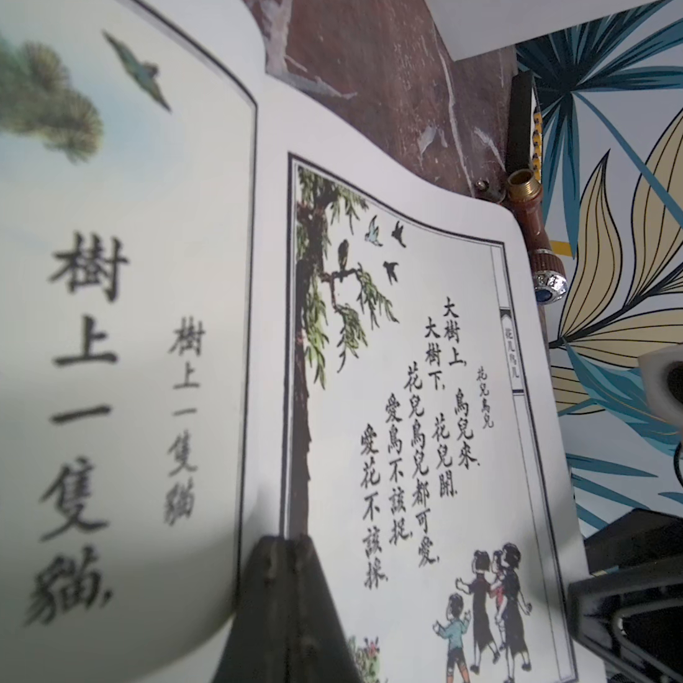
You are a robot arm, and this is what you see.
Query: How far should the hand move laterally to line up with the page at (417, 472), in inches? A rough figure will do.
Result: 2 inches right.
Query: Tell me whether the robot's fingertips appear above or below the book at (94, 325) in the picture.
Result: Below.
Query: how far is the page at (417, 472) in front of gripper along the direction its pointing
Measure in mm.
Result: 42 millimetres.
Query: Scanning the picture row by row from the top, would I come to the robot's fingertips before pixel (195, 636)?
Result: Yes.
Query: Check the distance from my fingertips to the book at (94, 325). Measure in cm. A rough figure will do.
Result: 6 centimetres.
